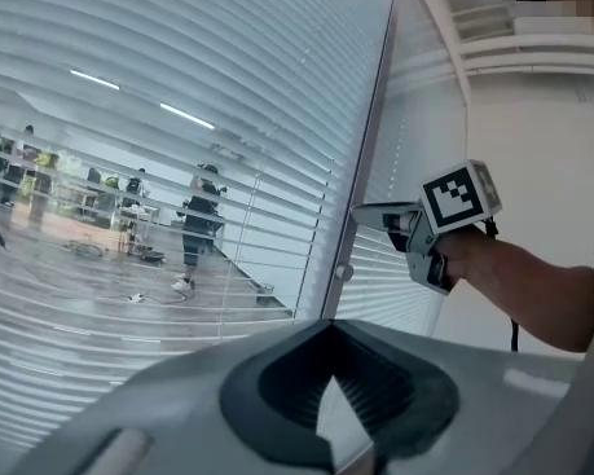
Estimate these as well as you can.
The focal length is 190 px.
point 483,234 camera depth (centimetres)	16.1
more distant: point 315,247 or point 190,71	point 315,247
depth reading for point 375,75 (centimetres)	32.3
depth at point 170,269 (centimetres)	20.3
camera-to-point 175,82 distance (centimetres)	15.8
